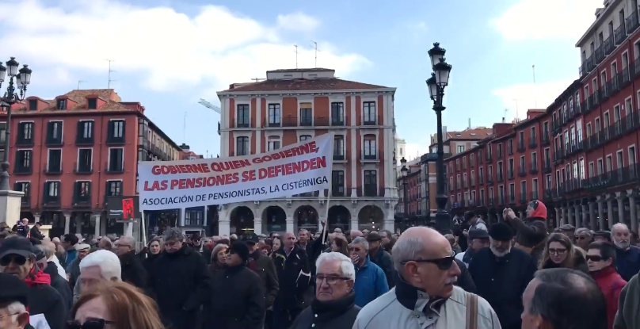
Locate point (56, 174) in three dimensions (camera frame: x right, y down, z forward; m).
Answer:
(-22.16, 0.80, 44.66)

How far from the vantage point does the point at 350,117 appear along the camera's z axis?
147 feet

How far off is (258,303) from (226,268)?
1.82 ft

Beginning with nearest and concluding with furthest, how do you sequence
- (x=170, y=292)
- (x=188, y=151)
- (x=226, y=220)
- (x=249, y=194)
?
1. (x=170, y=292)
2. (x=249, y=194)
3. (x=226, y=220)
4. (x=188, y=151)

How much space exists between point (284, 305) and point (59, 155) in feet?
143

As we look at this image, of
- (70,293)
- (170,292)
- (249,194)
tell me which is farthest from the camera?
(249,194)

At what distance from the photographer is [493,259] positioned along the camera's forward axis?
17.3 feet

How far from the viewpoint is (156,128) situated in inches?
2020

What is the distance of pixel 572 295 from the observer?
2.07 metres

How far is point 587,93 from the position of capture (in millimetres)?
36375

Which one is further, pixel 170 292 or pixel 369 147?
pixel 369 147

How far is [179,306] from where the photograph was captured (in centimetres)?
625

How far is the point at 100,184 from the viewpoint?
44375 millimetres

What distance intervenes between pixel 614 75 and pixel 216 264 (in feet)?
101

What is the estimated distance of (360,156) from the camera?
146 ft

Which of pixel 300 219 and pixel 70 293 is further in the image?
pixel 300 219

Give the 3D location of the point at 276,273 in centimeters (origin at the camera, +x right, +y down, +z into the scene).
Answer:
(-65, 160, 783)

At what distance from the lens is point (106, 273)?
3793 mm

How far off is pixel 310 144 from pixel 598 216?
31.8 metres

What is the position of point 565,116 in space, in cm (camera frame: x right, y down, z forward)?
(1886, -370, 4069)

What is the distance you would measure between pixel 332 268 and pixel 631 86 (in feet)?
99.2

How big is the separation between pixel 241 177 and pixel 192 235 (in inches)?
228

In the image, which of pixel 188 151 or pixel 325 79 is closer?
pixel 325 79
